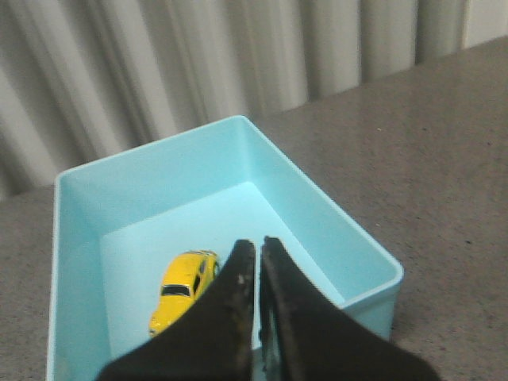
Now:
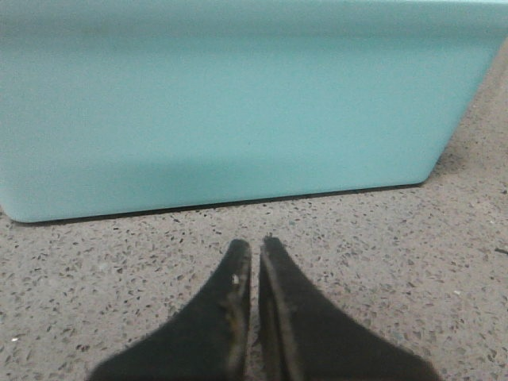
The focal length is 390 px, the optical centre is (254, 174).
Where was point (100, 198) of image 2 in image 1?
out of view
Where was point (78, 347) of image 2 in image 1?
out of view
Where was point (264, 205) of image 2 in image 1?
out of view
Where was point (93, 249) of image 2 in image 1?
out of view
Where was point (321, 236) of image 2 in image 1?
out of view
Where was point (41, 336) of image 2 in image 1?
out of view
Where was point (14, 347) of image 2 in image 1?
out of view
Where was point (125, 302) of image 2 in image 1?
out of view
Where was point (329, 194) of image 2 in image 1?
out of view
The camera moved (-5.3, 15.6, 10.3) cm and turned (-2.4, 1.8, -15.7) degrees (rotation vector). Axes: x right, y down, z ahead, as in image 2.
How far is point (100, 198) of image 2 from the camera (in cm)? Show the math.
In image 1: out of view, so can't triangulate
Estimated depth: about 17.3 cm
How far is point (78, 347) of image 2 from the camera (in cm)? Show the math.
In image 1: out of view, so can't triangulate
Estimated depth: about 13.6 cm
